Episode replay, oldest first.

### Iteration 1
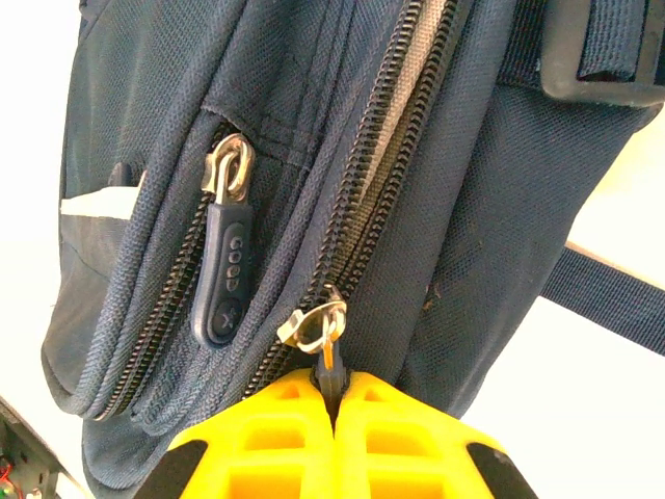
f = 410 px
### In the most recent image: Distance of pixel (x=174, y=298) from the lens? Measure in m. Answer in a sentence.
Measured from the camera, pixel (x=174, y=298) is 0.100 meters away.


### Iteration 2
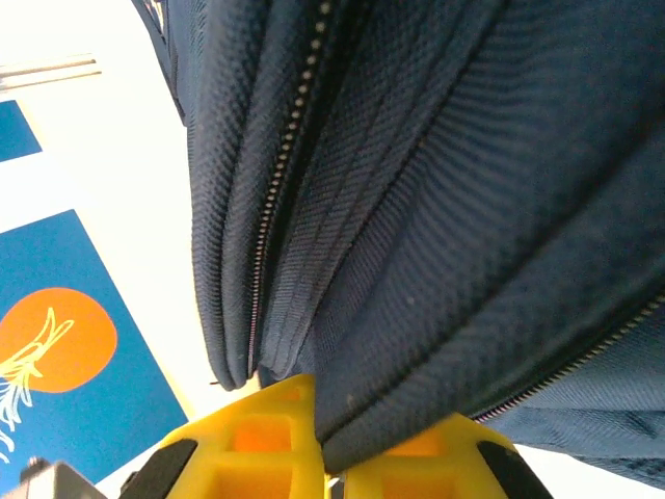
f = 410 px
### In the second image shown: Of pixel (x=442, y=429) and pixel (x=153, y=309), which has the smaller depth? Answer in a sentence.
Out of pixel (x=442, y=429) and pixel (x=153, y=309), closest to the camera is pixel (x=442, y=429).

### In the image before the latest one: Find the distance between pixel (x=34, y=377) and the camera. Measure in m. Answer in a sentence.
The range from the camera to pixel (x=34, y=377) is 0.403 meters.


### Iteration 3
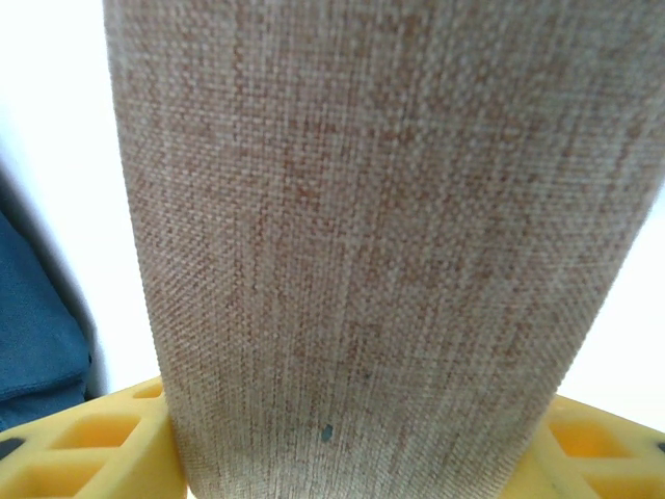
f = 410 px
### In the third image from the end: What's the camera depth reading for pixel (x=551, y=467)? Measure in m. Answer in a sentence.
The camera's distance to pixel (x=551, y=467) comes out to 0.179 meters.

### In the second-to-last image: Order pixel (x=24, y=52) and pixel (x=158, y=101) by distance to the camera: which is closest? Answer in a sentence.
Between pixel (x=158, y=101) and pixel (x=24, y=52), the nearer to the camera turns out to be pixel (x=158, y=101).

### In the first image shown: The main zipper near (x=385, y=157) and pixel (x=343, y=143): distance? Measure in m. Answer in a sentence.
Measured in 3D, the distance from the main zipper near (x=385, y=157) to pixel (x=343, y=143) is 0.009 meters.

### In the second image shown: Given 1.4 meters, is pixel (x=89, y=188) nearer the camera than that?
Yes.

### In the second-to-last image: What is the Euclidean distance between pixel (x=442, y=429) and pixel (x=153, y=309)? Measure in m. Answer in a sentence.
The 3D distance between pixel (x=442, y=429) and pixel (x=153, y=309) comes to 0.725 meters.

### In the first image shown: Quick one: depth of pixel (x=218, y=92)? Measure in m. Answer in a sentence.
The distance between the lens and pixel (x=218, y=92) is 0.090 meters.

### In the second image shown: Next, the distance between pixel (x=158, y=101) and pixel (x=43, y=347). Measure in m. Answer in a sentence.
The actual distance between pixel (x=158, y=101) and pixel (x=43, y=347) is close to 0.419 meters.

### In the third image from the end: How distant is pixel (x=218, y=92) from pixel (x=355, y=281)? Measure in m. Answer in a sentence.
Measured in 3D, the distance from pixel (x=355, y=281) to pixel (x=218, y=92) is 0.052 meters.

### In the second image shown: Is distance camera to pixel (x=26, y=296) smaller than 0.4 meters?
No.

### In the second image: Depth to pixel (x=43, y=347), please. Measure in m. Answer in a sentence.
Pixel (x=43, y=347) has a depth from the camera of 0.624 meters.

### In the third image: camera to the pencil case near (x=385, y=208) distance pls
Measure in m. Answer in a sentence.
Relative to the camera, the pencil case near (x=385, y=208) sits at a depth of 0.048 meters.

